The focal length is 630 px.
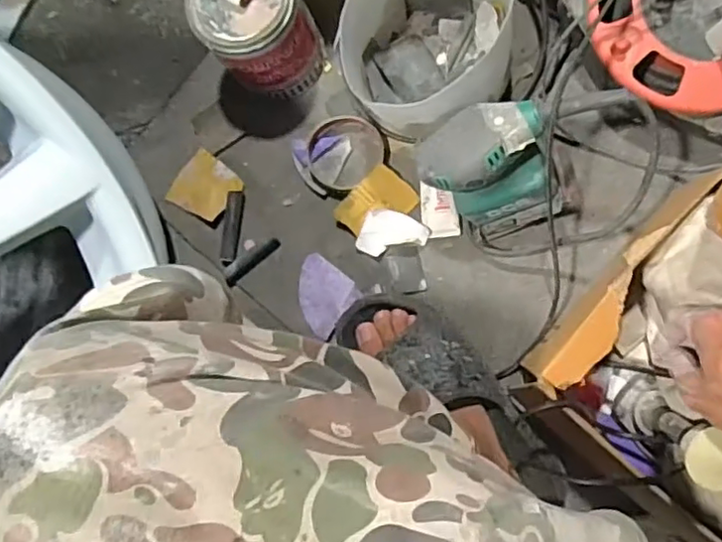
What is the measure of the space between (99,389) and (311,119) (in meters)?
0.512

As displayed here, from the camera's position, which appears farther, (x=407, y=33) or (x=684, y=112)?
(x=407, y=33)

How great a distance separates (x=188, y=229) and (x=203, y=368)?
0.475 m

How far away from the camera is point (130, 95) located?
73.7 cm

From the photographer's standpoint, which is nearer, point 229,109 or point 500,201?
point 500,201

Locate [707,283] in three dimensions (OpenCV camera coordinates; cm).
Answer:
(27.2, 1.0, 48.6)

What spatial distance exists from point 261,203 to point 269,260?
64 mm

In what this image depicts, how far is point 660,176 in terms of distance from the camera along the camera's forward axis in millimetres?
642

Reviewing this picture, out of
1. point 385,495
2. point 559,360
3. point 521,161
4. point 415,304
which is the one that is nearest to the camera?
point 385,495

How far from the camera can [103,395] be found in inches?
9.51

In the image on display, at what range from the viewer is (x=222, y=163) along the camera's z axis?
709 millimetres

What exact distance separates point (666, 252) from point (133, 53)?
2.022 feet

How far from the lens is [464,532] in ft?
0.902

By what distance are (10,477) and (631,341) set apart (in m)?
0.516

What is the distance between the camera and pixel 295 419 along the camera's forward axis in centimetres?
27.7

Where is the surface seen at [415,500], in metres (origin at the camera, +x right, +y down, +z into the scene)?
(0.024, 0.100, 0.278)

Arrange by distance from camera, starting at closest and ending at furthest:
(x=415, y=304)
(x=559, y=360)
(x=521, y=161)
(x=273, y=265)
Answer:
(x=559, y=360), (x=521, y=161), (x=415, y=304), (x=273, y=265)

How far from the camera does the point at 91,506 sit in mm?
227

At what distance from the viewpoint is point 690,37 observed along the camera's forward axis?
0.562 meters

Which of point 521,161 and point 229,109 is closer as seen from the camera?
point 521,161

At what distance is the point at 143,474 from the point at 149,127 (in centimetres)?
58.2

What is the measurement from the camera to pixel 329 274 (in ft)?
2.222

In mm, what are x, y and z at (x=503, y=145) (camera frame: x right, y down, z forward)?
(120, -105, 524)
